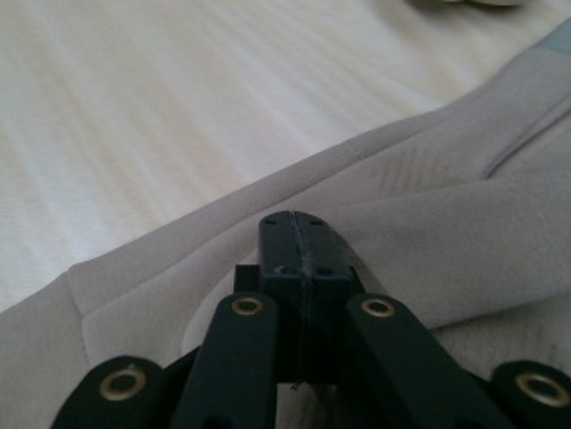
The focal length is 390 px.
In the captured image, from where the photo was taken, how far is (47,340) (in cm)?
9.1

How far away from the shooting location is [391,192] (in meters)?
0.109

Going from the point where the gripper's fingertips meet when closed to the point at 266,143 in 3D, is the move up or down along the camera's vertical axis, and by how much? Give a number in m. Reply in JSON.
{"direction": "up", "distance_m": 0.030}

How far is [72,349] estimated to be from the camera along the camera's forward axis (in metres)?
0.090

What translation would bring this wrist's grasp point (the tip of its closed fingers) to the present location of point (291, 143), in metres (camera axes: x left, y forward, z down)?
(-0.003, 0.018, -0.030)

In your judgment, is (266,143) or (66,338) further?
(266,143)

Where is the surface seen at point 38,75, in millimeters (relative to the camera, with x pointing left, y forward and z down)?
(98, 146, -55)

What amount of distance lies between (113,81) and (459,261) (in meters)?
0.133

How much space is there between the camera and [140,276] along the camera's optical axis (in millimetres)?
97

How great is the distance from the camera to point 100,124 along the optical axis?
0.136 metres

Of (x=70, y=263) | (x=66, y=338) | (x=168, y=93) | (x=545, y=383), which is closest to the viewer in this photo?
(x=545, y=383)

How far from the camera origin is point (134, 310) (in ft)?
0.308

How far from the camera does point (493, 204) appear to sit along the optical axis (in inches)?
4.06

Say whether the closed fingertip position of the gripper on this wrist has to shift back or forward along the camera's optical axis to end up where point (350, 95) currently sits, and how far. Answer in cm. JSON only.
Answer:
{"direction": "forward", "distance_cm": 2.5}

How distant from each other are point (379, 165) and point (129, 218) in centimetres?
7.9

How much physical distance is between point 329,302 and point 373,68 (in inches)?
3.88

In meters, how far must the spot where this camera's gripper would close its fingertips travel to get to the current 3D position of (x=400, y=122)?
0.049

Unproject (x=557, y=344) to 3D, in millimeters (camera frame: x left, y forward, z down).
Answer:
(-62, 94, 29)

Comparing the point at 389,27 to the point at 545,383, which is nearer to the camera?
the point at 545,383

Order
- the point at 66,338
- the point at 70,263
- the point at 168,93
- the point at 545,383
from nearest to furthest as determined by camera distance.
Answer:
the point at 545,383, the point at 66,338, the point at 70,263, the point at 168,93

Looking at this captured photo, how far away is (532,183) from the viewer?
0.105 meters

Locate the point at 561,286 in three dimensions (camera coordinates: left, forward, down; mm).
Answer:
(-64, 97, 17)

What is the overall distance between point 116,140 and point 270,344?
4.14 inches

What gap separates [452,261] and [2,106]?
16.6 centimetres

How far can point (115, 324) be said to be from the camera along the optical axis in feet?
0.303

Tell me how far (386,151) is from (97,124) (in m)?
0.101

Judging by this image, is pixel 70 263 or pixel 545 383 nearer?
pixel 545 383
